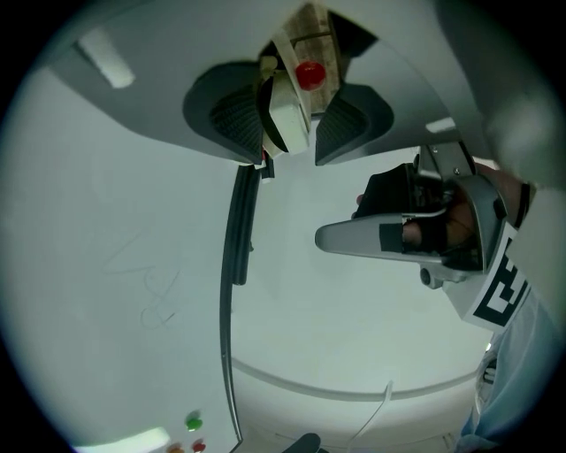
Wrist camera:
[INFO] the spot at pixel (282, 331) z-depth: 70.9cm.
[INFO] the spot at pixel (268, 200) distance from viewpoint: 85.1cm.
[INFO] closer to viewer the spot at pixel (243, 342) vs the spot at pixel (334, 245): The spot at pixel (334, 245).
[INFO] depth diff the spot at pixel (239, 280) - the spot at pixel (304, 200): -60.2cm.
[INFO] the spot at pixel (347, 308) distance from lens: 61.7cm.
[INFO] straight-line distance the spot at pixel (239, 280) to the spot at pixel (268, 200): 72.5cm.
